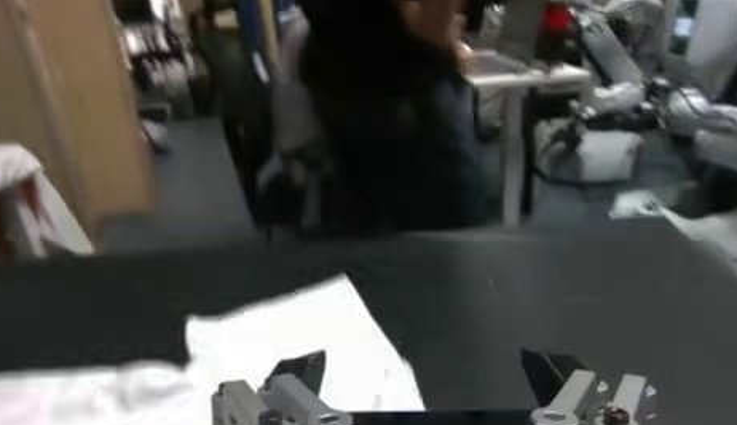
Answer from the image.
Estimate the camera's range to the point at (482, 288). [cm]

57.4 cm

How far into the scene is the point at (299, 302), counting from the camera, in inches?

23.5 in

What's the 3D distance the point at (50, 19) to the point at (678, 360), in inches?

95.3 in

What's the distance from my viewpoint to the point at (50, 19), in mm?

2127 mm

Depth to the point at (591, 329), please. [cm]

48.1 cm

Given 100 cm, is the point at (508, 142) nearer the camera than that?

no

